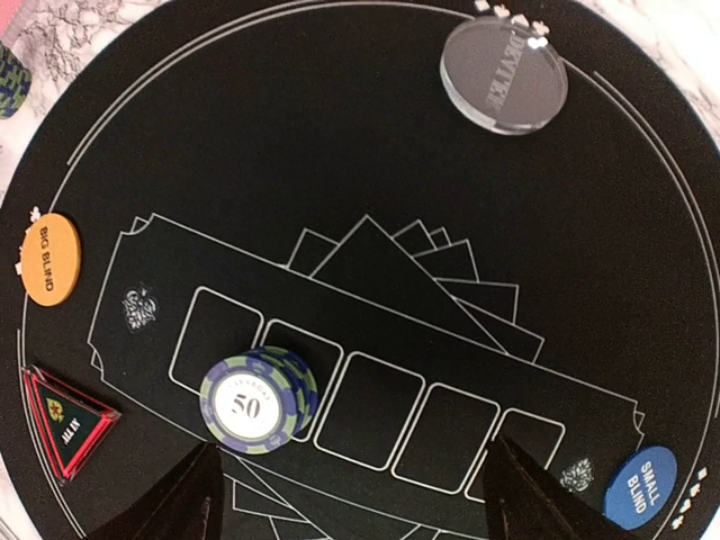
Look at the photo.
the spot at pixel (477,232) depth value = 0.154 meters.
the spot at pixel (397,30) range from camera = 0.162 meters.
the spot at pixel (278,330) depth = 0.157 meters.
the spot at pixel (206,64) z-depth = 0.167 meters.
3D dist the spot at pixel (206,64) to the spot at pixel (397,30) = 0.095 meters.
